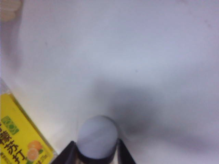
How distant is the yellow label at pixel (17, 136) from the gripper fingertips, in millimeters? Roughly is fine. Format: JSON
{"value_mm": 97}
